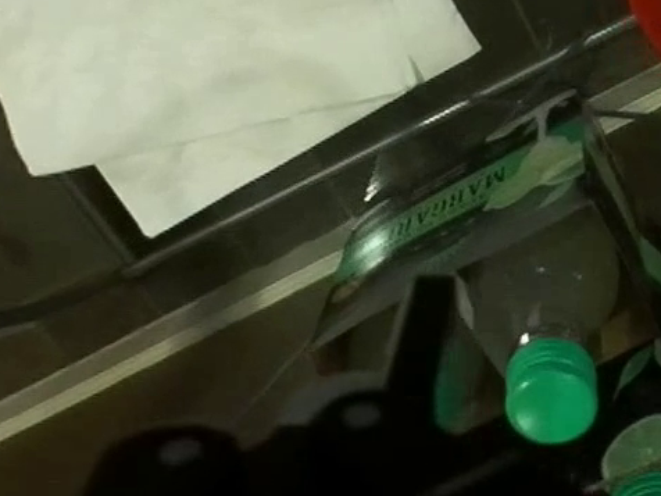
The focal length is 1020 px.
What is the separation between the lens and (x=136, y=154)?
437 millimetres

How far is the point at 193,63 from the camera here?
412mm

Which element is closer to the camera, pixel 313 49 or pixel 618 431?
pixel 618 431

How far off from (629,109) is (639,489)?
882mm

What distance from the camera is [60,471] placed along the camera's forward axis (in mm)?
1188

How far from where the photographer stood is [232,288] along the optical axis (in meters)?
1.31

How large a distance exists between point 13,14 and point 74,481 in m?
0.80

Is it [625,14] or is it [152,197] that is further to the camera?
[625,14]

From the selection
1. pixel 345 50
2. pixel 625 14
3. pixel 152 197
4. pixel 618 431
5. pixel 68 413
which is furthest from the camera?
pixel 68 413

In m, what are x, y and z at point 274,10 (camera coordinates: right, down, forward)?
(-0.020, -0.091, 0.396)

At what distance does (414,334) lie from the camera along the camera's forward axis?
0.451 feet

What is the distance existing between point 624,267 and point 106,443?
925 millimetres

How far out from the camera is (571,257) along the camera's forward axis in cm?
32.4

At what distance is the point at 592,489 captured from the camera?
0.29 metres

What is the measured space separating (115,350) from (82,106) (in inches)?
38.52

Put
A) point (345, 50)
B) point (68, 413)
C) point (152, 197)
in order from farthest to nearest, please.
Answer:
point (68, 413) > point (152, 197) > point (345, 50)

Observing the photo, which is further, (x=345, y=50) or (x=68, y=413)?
(x=68, y=413)

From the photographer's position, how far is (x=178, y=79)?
0.42 meters

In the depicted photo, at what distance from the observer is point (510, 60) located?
1.13m

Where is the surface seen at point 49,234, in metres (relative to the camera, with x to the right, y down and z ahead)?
(-0.329, -0.019, 1.327)

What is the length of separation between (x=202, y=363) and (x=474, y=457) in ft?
3.71

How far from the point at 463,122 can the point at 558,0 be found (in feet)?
0.60

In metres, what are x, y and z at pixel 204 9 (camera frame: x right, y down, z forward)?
(-0.046, -0.091, 0.401)
